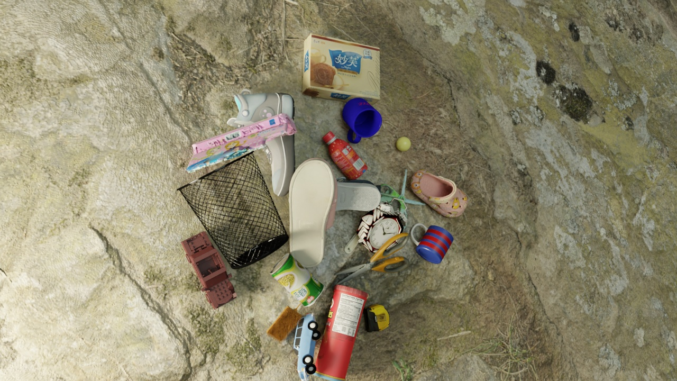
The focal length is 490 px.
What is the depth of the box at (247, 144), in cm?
105.8
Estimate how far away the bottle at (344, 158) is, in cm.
125.6
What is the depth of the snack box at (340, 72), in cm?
129.9
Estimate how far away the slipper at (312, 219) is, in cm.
115.9
